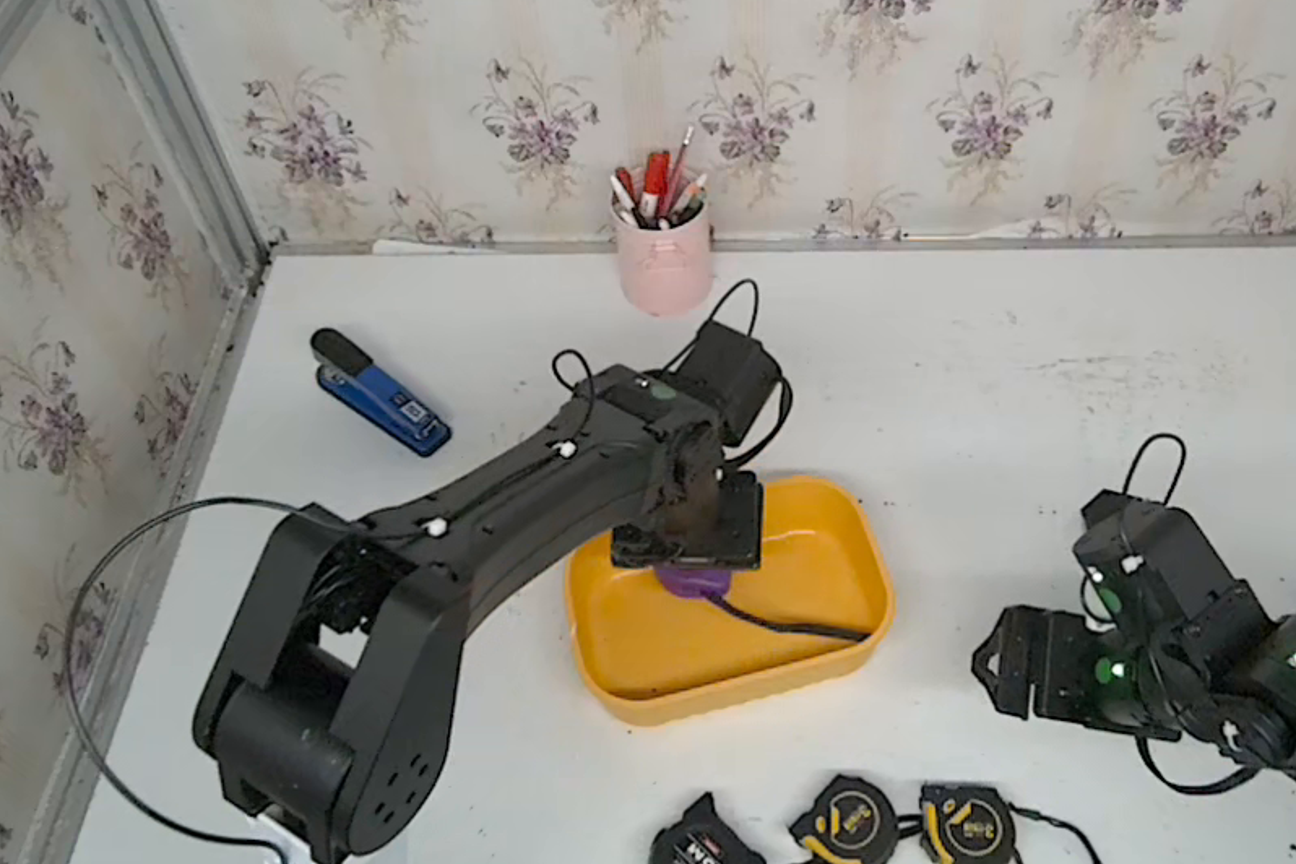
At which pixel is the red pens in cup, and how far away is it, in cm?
(661, 198), 114.0 cm
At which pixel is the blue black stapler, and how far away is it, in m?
(346, 372), 1.068 m
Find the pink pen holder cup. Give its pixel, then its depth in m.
(666, 268), 1.121 m
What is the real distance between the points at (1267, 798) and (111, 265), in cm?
103.9
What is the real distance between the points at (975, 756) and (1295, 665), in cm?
37.2
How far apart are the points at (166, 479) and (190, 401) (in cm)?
9.3
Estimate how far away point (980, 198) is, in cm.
124.0
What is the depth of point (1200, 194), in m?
1.24
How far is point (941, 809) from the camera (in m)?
0.84
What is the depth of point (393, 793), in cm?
50.5
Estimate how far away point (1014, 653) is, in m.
0.73
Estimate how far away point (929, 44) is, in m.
1.10
